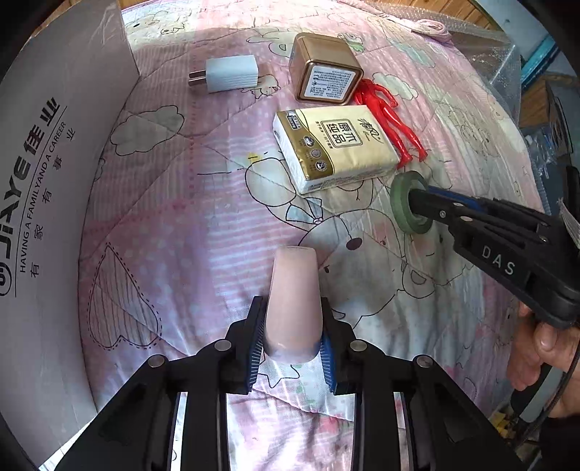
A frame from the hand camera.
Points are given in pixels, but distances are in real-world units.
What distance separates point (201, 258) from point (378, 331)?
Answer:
12cm
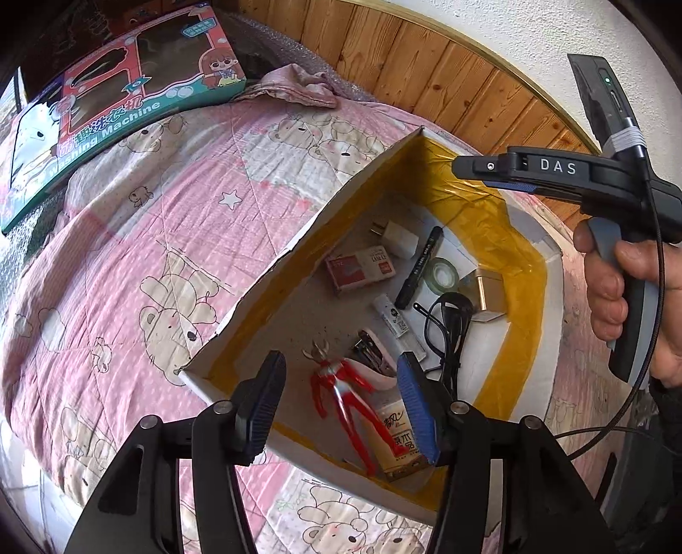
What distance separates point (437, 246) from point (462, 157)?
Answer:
17cm
